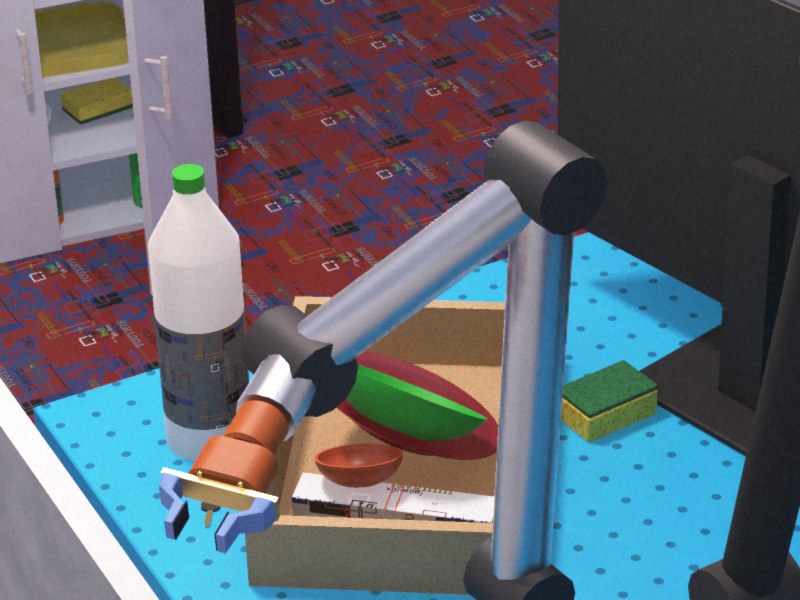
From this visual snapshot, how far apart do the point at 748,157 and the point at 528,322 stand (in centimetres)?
54.0

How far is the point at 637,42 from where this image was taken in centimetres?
254.2

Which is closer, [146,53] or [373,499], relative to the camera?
[373,499]

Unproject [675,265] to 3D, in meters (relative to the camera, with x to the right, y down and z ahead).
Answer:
(0.284, -0.036, 2.632)

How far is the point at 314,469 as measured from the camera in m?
2.534

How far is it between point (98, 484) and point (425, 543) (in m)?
0.373

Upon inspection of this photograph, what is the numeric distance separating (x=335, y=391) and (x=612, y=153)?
684 millimetres

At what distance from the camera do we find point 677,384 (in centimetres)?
262.8

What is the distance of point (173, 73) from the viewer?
396.3 cm

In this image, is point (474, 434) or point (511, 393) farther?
point (474, 434)

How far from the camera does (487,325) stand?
2.647m

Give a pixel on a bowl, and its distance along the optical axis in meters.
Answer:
(410, 407), 2.387 meters

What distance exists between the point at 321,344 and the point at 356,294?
49 mm

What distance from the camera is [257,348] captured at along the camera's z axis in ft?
6.736

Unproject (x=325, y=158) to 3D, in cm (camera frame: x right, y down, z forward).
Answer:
(-12.9, -24.4, 440.3)

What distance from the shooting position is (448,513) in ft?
7.905

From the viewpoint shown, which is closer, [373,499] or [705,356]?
[373,499]

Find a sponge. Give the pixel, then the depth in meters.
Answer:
[608, 400], 2.561 meters

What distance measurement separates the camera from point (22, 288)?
4.083 m
